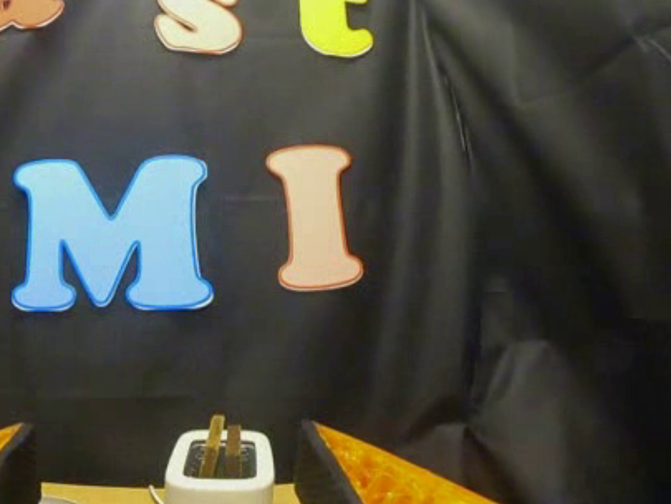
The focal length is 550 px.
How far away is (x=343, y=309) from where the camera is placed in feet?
3.276

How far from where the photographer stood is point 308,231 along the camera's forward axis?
0.992 metres

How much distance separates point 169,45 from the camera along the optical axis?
96.1 centimetres

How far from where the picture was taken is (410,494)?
11.2cm

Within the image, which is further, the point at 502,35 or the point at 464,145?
the point at 464,145

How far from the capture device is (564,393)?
775 mm

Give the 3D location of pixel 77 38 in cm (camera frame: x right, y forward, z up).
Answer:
(-50.6, 89.7, 50.0)

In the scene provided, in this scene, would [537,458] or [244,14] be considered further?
[244,14]

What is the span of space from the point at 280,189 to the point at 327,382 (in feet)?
1.385

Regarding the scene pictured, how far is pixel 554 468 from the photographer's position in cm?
73.3

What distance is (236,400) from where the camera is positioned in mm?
914

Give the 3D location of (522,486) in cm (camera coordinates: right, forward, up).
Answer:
(33.9, 74.8, -42.8)

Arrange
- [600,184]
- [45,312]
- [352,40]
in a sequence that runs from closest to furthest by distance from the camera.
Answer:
[600,184]
[45,312]
[352,40]

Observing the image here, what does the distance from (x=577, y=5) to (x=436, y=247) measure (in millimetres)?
569

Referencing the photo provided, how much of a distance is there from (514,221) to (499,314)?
19.0 centimetres

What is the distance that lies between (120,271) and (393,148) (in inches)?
24.24

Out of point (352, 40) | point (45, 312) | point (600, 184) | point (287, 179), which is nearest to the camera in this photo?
point (600, 184)

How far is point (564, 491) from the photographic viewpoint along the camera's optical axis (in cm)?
69.6

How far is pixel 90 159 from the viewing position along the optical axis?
87.7 centimetres

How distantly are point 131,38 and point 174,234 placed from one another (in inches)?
18.92

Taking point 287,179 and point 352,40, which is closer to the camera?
point 287,179

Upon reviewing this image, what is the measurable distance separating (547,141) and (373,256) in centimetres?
41.6

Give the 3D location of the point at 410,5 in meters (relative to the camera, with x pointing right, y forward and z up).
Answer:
(0.227, 1.174, 0.672)
